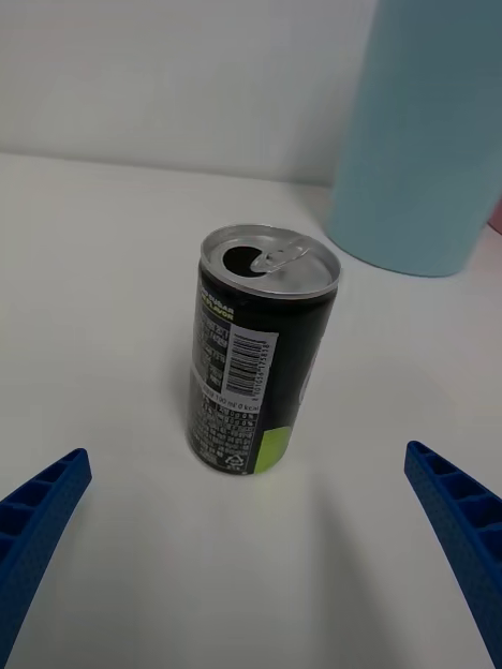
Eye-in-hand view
How far is the wall at <253, 85> from where the picture was taken? Answer: 47.0 cm
Give me the depth of point <434, 39>. Answer: 28.6 cm
depth from camera for point <295, 356> Answer: 15.6 cm
